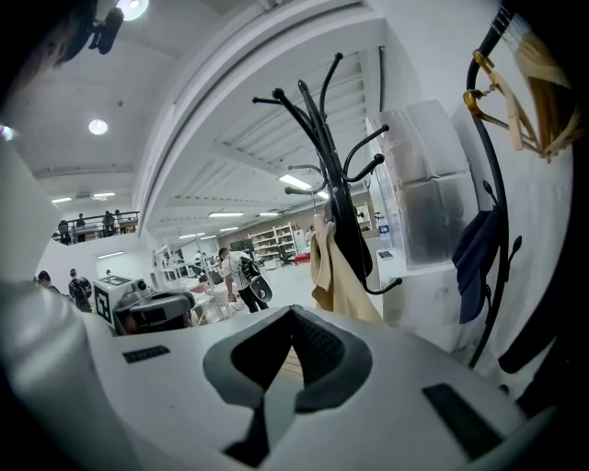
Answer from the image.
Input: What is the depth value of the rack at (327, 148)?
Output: around 1 foot
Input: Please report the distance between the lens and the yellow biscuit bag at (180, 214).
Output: no yellow biscuit bag in this image
